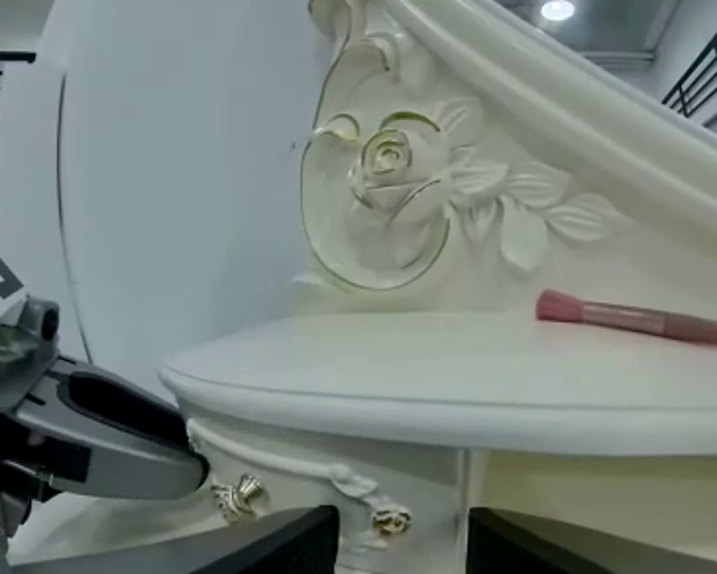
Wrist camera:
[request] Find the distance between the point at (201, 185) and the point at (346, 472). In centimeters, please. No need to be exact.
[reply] 40 cm
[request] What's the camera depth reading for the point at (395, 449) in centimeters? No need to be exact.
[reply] 8 cm
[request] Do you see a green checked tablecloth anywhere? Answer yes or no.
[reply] No
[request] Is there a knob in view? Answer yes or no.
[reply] Yes
